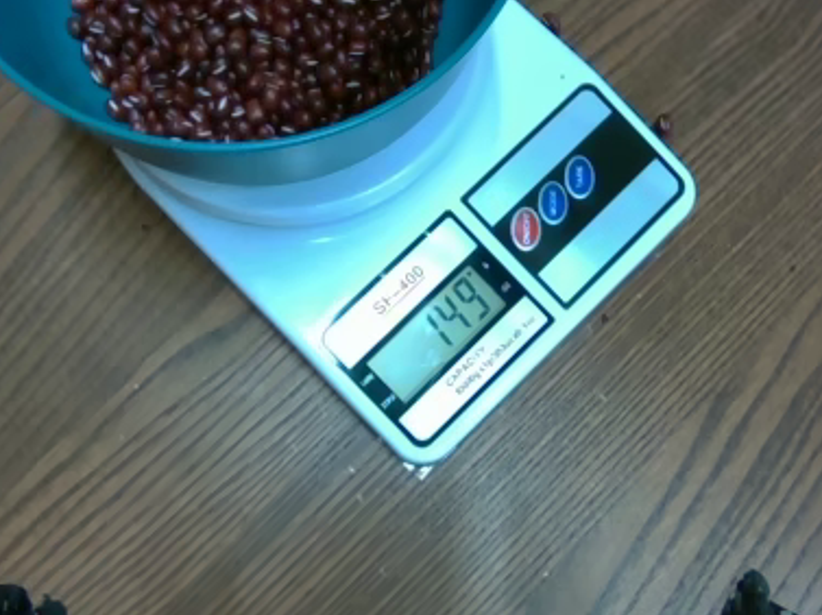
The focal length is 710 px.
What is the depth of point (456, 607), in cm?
25.6
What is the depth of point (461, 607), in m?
0.256
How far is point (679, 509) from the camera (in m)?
0.261
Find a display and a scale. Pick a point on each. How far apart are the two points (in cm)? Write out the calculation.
Display: pixel (452, 319), depth: about 25.4 cm
Scale: pixel (426, 262), depth: about 25.5 cm
Gap in the image plane: about 2.2 cm
Depth gap = 25.5 - 25.4 = 0.1 cm
Straight-line distance = sqrt(gap in the image plane^2 + depth gap^2) = sqrt(2.2^2 + 0.1^2) = 2.2 cm
